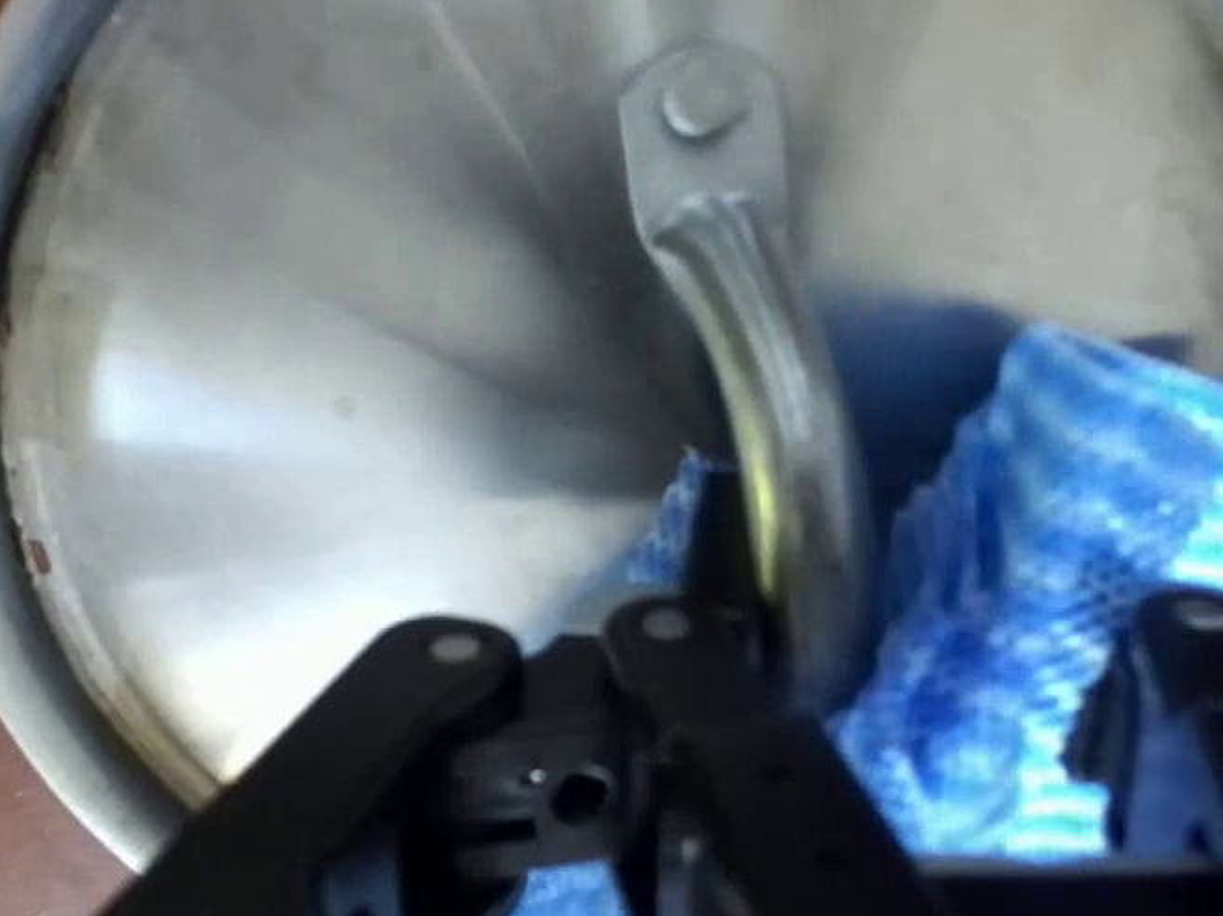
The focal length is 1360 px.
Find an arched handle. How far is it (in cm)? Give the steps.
Pixel: (703, 97)
Endpoints: (684, 49), (828, 710)
Size in the image = √((828 − 684)² + (710 − 49)²) = 677 px
True size ≈ 7.5 cm
Distance = focal length × true size ÷ size in the image = 1360 × 7.5 ÷ 677 = 15.1 cm
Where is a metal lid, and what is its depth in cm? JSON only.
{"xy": [357, 409], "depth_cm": 16.7}
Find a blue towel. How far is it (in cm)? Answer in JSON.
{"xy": [1132, 478], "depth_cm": 14.3}
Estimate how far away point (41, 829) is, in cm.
27.1
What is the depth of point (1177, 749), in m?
0.113
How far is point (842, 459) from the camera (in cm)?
14.5
